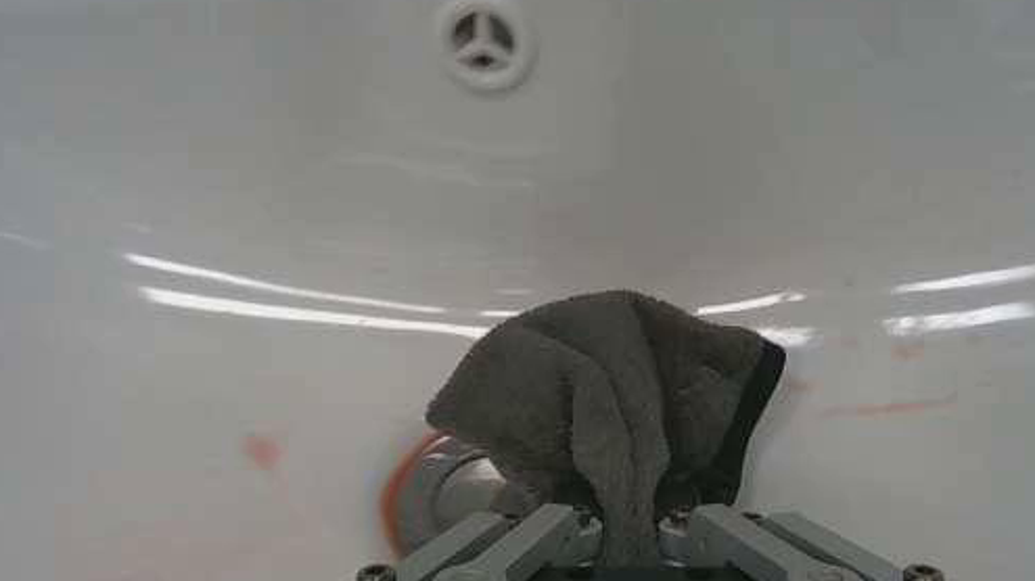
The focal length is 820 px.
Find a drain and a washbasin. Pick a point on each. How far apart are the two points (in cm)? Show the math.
Drain: at (479, 26), depth: about 22.3 cm
Washbasin: at (875, 82), depth: about 21.1 cm
Difference across the image: about 10.5 cm
Depth difference = 22.3 - 21.1 = 1.2 cm
Distance = sqrt(difference across the image^2 + depth difference^2) = sqrt(10.5^2 + 1.2^2) = 10.6 cm
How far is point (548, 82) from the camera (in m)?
0.227
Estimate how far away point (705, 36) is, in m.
0.214
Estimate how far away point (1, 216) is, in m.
0.269
